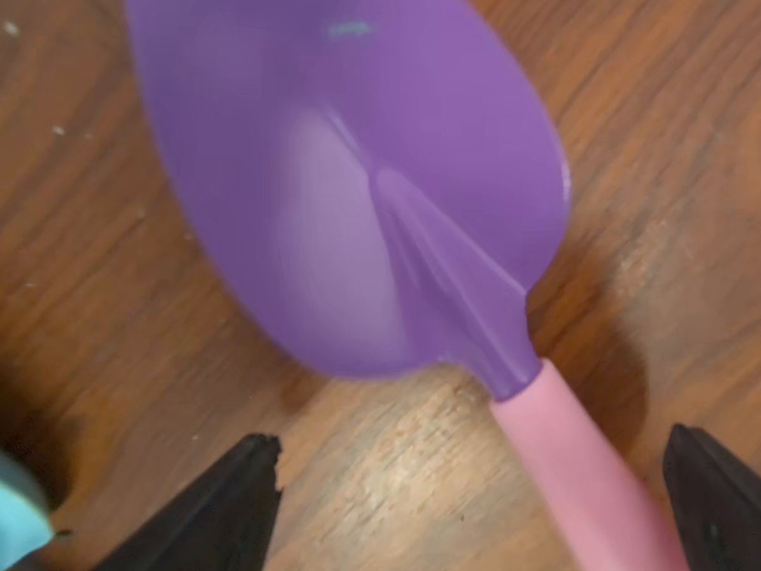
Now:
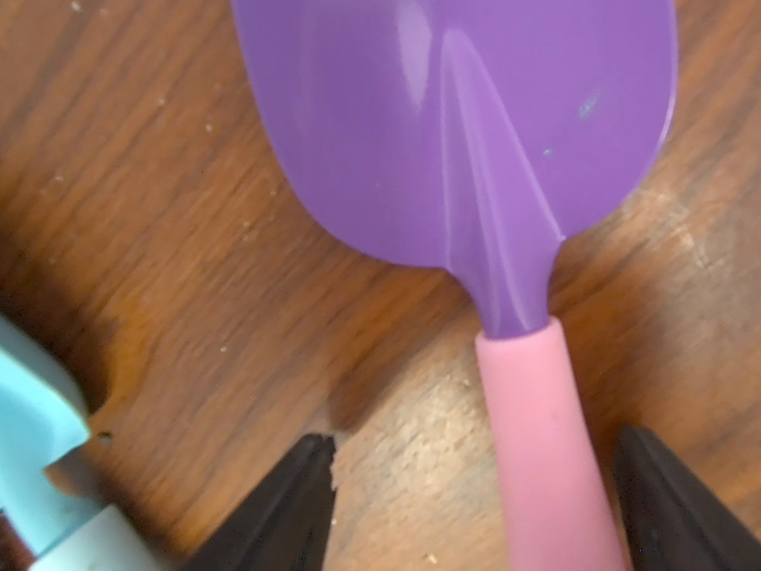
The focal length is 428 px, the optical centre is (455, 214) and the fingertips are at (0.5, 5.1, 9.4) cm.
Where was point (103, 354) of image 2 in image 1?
[67, 451]
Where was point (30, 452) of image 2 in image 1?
out of view
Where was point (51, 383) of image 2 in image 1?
[15, 487]
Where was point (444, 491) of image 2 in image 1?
[408, 552]
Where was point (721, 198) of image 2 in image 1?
[631, 284]
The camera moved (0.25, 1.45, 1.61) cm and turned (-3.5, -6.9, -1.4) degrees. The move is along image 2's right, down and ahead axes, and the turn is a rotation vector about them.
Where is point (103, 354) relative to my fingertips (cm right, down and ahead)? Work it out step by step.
In image 1: (67, 451)
Lens distortion: small
With the camera's turn undone = (67, 451) rotated by (3.5, 6.9, 1.4) degrees = (157, 391)
Shift in x = 157 - 103 = 54 px
Pixels from centre = 157 - 455 = -298 px
Depth = (focal length × move right - pixels from centre × move ahead) / shift = (428 × 0.25 - (-298) × 1.61) / 54 = (107 - (-479.78)) / 54 = 586.78 / 54 = 10.9 cm
Right of the camera ≈ -9.0 cm
Down from the camera ≈ 3.3 cm
Offset = (right, down, depth) - fingertips = (-9.0, 3.3, 10.9) - (0.5, 5.1, 9.4) = (-9.5, -1.8, 1.5) cm
Would closing now pinch that exact spot? no
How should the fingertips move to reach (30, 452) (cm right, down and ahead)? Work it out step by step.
In image 1: out of view, so can't triangulate
Depth ≈ 10.3 cm
Right of the camera ≈ -10.3 cm
Down from the camera ≈ 5.3 cm
Offset = (right, down, depth) - fingertips = (-10.3, 5.3, 10.3) - (0.5, 5.1, 9.4) = (-10.8, 0.2, 0.9) cm
Would closing now pinch that exact spot? no
